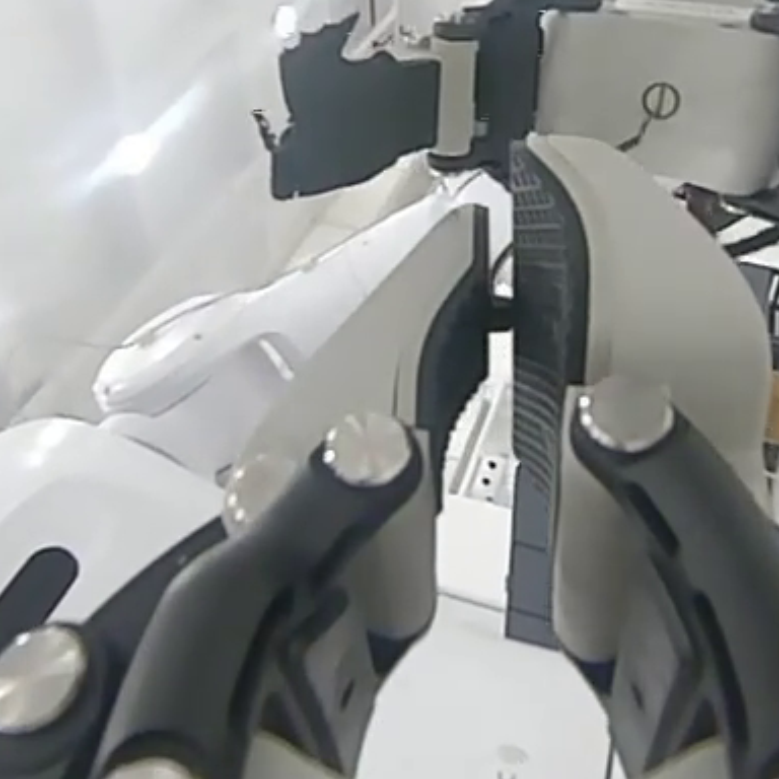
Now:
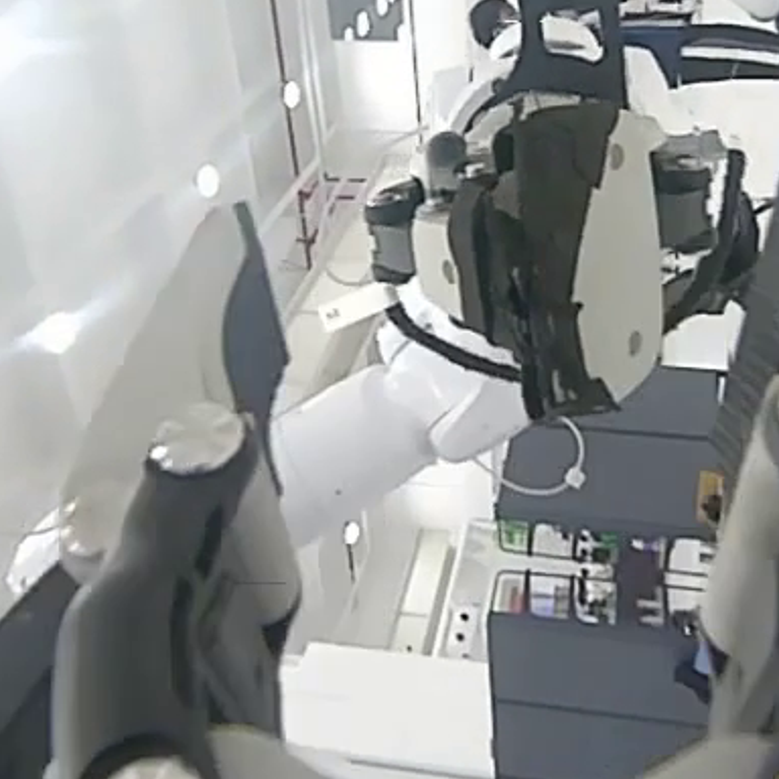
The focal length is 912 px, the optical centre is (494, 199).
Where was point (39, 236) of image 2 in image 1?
[121, 59]
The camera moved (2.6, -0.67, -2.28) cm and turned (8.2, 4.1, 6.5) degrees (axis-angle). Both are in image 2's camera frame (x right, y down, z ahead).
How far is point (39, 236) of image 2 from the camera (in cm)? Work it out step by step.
In image 1: (121, 59)
Lens distortion: small
Without the rotation = (121, 59) rotated by (-8.2, -4.1, -6.5) degrees = (40, 236)
Shift in x = 40 - 39 = 1 px, too small to triangulate
Depth ~ 551.6 cm
